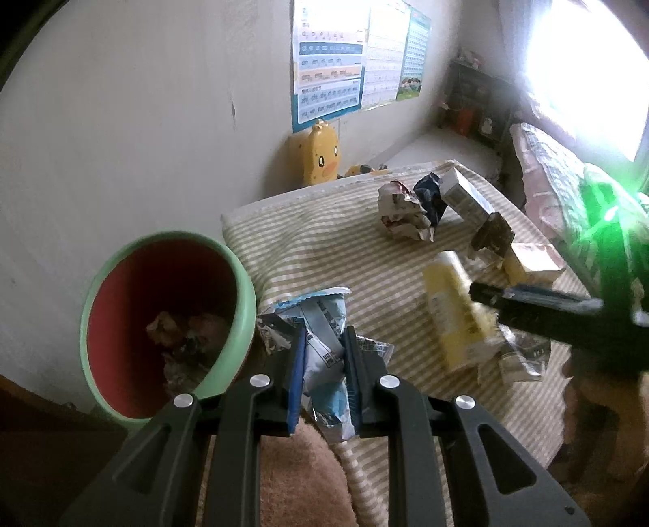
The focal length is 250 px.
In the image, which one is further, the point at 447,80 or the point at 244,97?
the point at 447,80

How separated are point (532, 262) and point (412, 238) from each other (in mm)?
195

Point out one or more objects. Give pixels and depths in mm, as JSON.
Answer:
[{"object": "crumpled blue-and-white wrapper", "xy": [321, 324], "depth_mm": 127}, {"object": "green bin", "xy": [243, 308], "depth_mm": 214}]

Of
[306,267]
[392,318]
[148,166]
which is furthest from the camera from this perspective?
[148,166]

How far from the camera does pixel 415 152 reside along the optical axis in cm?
146.7

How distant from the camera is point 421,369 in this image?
22.3 cm

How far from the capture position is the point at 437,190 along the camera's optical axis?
0.335 meters

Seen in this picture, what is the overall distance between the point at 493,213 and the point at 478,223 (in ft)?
0.100

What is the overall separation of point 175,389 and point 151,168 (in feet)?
1.337

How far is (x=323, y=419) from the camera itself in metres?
0.102

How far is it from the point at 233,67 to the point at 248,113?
0.437 feet

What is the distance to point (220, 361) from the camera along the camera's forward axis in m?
0.178

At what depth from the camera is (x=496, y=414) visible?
18.8cm

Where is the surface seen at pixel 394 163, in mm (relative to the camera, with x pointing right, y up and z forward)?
(416, 652, 1339)

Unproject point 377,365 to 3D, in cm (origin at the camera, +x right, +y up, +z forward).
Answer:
(2.1, -3.6, 9.2)

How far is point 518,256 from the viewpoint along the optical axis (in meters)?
0.275

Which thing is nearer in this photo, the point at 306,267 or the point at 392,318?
the point at 392,318

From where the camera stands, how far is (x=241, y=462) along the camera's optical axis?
0.142ft
